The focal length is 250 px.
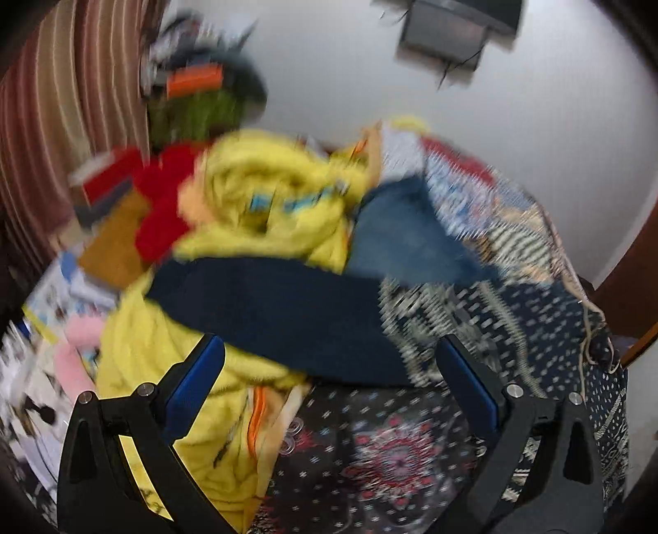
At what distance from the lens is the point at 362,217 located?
35.9 centimetres

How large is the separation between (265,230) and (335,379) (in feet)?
0.66

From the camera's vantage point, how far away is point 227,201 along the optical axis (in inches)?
12.29

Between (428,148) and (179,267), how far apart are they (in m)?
0.56

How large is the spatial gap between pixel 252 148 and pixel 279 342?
10.41 inches

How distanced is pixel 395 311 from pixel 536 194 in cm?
156.3

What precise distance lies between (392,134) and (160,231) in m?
0.52

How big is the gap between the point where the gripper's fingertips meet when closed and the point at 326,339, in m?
0.13

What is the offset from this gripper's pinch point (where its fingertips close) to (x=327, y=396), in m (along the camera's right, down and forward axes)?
(-0.002, 0.097, 0.098)

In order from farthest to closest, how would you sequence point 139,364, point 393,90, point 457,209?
point 393,90
point 457,209
point 139,364

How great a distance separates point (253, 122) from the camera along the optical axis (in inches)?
53.16

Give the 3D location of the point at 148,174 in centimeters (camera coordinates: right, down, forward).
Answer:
(-31.5, -15.6, 33.4)

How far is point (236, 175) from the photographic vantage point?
11.99 inches

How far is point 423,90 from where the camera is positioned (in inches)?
39.47

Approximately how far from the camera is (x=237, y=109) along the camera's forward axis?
120.3 cm

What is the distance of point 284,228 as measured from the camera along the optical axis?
11.45 inches

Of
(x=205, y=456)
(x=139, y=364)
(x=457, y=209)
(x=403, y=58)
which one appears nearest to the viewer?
(x=205, y=456)

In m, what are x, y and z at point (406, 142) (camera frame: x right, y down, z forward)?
(0.176, -0.281, 0.511)

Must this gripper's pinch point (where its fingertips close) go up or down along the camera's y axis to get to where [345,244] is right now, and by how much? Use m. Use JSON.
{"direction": "up", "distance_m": 0.063}

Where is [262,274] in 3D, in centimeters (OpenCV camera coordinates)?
(-7.7, 1.1, 28.2)

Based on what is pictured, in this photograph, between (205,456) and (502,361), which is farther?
(502,361)

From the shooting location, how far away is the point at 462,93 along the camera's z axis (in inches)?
36.86

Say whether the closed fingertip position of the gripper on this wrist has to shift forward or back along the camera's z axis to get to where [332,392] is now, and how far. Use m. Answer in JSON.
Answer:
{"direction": "forward", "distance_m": 0.102}

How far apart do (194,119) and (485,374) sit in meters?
1.35

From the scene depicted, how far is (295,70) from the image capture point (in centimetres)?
108.0

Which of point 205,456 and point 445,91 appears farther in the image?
point 445,91

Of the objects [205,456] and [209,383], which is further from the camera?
[205,456]
